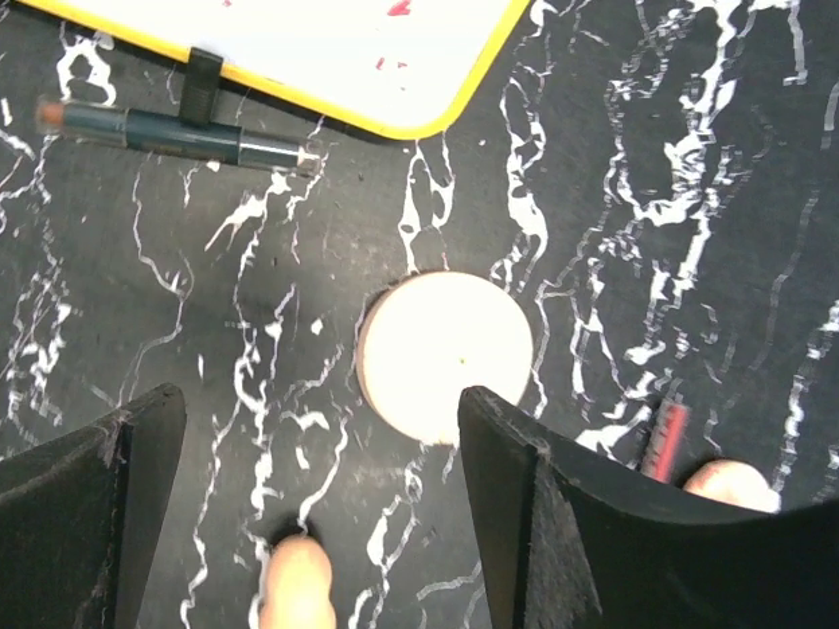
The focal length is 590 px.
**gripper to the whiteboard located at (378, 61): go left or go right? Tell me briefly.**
The whiteboard located at (378, 61) lies to the gripper's right.

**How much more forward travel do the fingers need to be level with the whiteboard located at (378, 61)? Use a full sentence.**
The whiteboard located at (378, 61) lies ahead of the gripper tips, along the gripper axis, by 142 millimeters.

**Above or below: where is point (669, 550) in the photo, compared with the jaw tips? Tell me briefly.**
In the photo, point (669, 550) is below the jaw tips.

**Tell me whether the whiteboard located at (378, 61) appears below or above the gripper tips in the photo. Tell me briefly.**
The whiteboard located at (378, 61) appears above the gripper tips in the photo.

